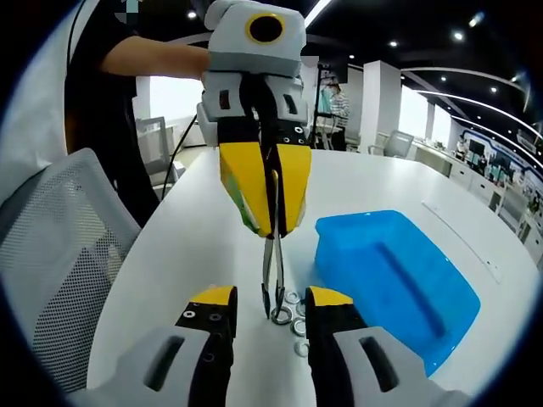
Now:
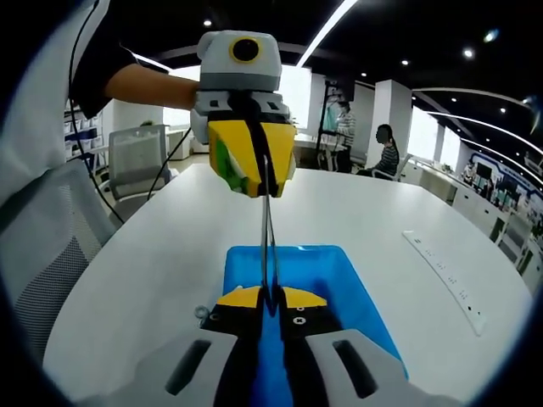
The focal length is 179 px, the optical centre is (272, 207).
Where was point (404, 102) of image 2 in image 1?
[393, 82]
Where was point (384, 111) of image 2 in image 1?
[374, 91]
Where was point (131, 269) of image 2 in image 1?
[181, 269]
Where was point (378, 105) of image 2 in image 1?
[368, 86]
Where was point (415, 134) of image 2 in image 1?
[405, 113]
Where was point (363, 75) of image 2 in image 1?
[351, 57]
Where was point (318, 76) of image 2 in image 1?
[308, 59]
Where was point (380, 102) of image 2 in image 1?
[369, 82]
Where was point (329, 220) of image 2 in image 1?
[362, 194]
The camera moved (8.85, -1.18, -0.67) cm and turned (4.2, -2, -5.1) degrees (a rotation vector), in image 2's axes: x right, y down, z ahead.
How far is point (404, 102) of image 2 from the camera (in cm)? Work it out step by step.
Match in image 1: (393, 82)
Lens distortion: too large to triangulate
Depth by eye ≈ 271.6 cm
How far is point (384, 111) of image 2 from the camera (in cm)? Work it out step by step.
Match in image 1: (374, 91)
Lens distortion: too large to triangulate
Depth by eye ≈ 299.8 cm
